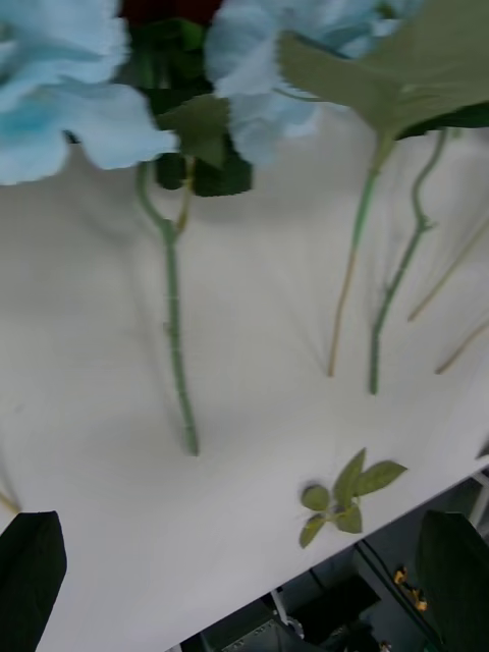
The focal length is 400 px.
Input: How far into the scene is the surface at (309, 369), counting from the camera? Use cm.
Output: 31.7 cm
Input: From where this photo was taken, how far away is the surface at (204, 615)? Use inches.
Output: 14.7 in
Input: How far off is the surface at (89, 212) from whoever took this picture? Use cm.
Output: 19.7 cm
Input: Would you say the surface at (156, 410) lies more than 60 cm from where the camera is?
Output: No
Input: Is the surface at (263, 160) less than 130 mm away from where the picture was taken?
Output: No
